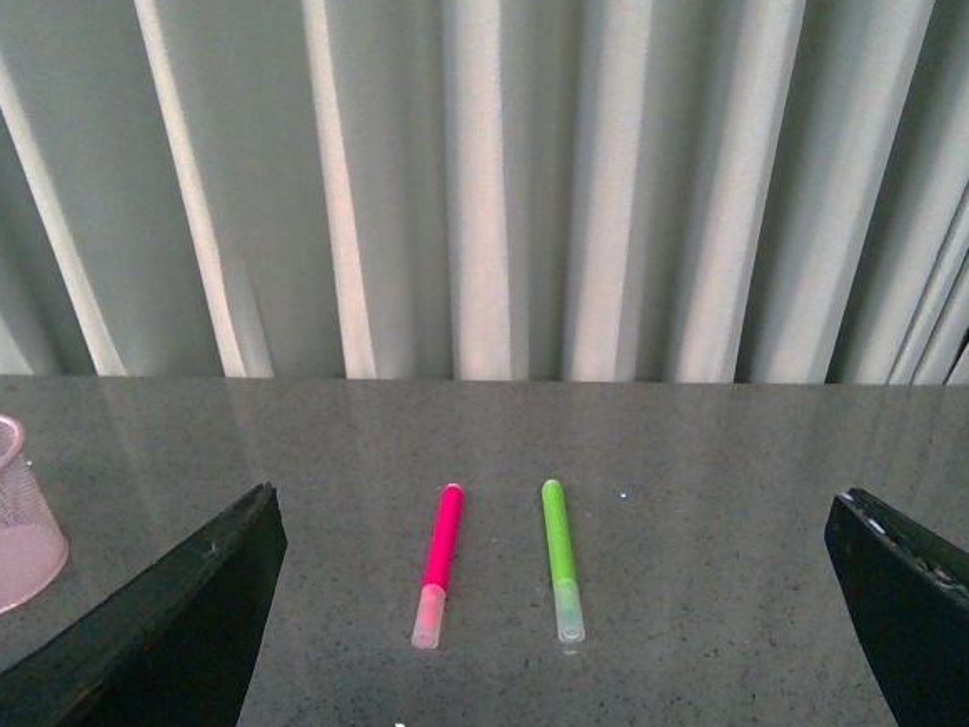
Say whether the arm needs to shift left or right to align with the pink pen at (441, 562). Left, no doubt.
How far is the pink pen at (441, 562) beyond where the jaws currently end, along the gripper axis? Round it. Roughly 23 cm ahead of the tips.
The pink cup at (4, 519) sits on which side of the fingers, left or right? Left!
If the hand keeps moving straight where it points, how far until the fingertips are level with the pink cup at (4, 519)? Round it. 21 cm.
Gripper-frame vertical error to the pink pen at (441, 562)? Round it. It's 26 cm down in the gripper's frame.
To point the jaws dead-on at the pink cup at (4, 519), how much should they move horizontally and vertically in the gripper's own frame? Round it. It's 30 cm left and 21 cm down.
